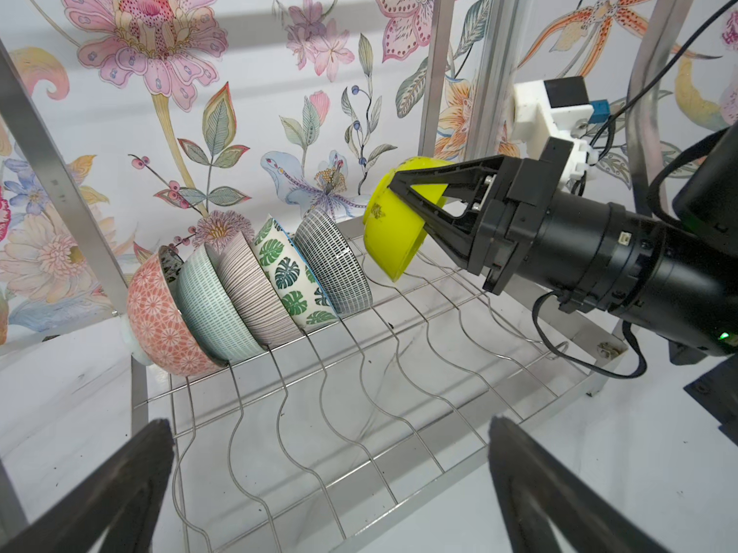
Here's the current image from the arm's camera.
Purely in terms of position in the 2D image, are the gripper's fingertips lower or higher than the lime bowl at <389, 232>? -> lower
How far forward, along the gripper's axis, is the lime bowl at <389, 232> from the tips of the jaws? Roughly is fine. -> approx. 18 centimeters
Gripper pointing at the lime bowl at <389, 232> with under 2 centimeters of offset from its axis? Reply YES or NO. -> NO
